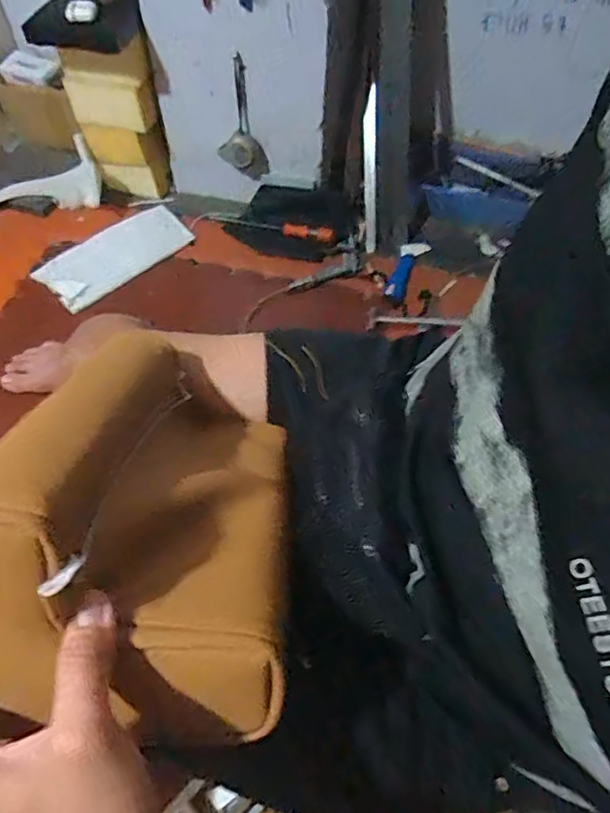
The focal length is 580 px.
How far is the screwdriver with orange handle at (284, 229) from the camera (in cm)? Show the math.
Edge pixels: (207, 217), (337, 238)
True size across the view: about 27.0 cm
Apparent size = sqrt((337 - 207)^2 + (238 - 217)^2) = 132 px
Depth = focal length * true size / apparent size = 580 * 27.0 / 132 = 118.6 cm
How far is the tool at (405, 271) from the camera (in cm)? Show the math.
Edge pixels: (420, 242), (389, 300)
True size across the view: about 12.9 cm
Apparent size = sqrt((420 - 389)^2 + (300 - 242)^2) = 66 px
Depth = focal length * true size / apparent size = 580 * 12.9 / 66 = 113.4 cm
